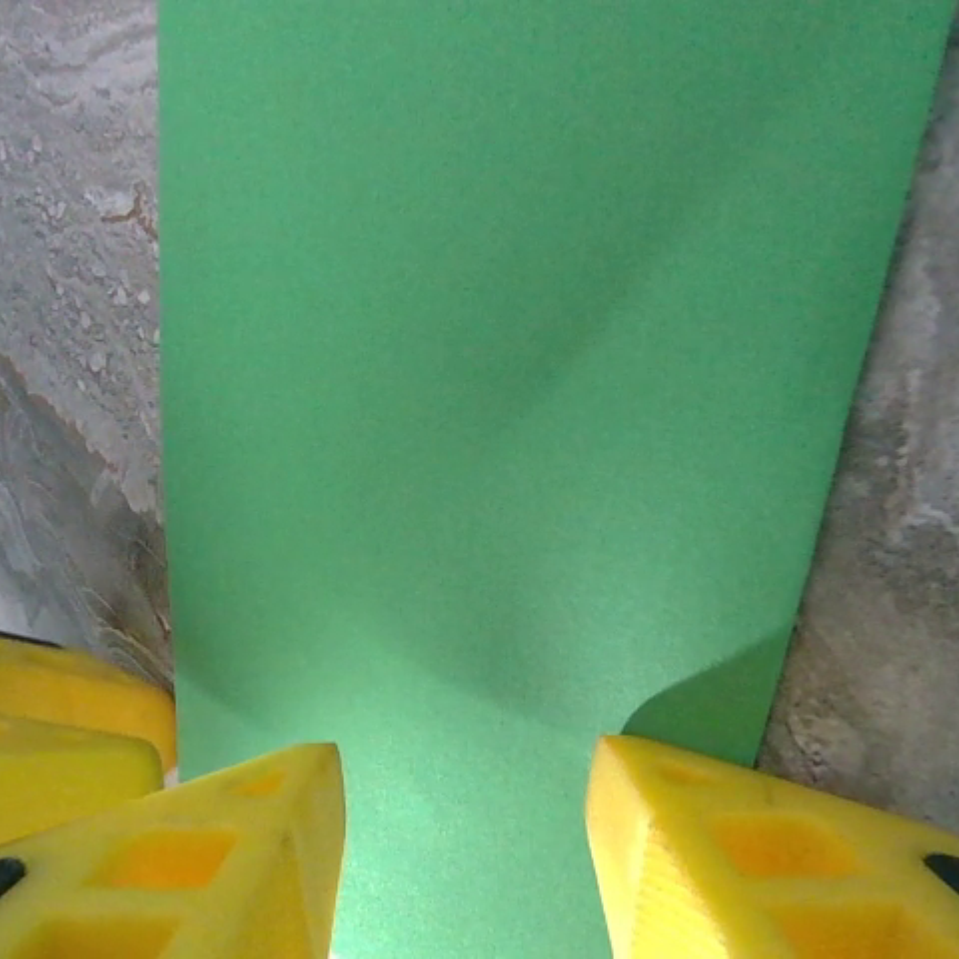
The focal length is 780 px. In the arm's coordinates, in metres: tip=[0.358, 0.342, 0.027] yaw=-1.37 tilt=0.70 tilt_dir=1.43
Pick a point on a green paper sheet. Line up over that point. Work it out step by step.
Green paper sheet: at (524, 270)
Spot straight below the gripper: (517, 742)
Error right in the image ~ 0.003 m
Error up in the image ~ 0.058 m
Image right, in the arm's axes = (cos(yaw), sin(yaw)) = (cos(-1.37), sin(-1.37)) = (0.199, -0.980)
Image up, in the arm's axes = (-sin(yaw), cos(yaw)) = (0.980, 0.199)
Move = error right * image right + error up * image up = 0.003 * (0.199, -0.980) + 0.058 * (0.980, 0.199) = (0.057, 0.009) m
Target = tip + move = (0.358, 0.342) + (0.057, 0.009) = (0.415, 0.351) m
Length of the move = sqrt(0.057**2 + 0.009**2) = 0.058 m
Lined up already (within 0.02 m)? 0.058 >= 0.02, so no
